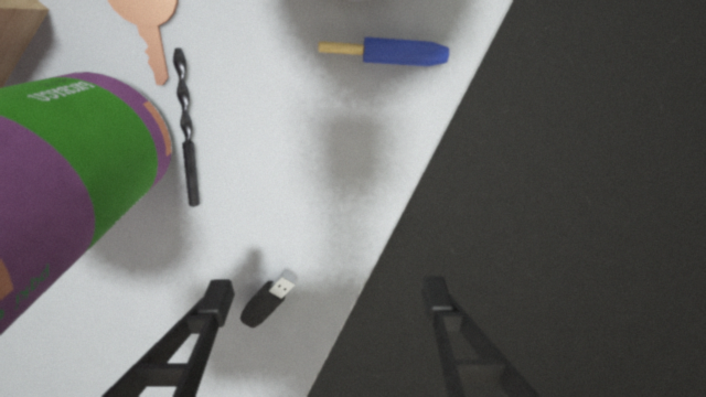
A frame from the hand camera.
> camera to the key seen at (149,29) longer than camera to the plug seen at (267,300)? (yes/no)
No.
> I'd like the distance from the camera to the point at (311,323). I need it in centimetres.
I'd say 21.1 cm.
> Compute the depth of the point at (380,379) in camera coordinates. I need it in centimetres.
Roughly 118.2 cm.
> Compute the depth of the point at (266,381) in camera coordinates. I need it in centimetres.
The depth is 23.1 cm.
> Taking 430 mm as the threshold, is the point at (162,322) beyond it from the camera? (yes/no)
No.
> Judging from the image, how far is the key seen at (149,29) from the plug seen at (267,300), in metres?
My estimate is 0.131 m.
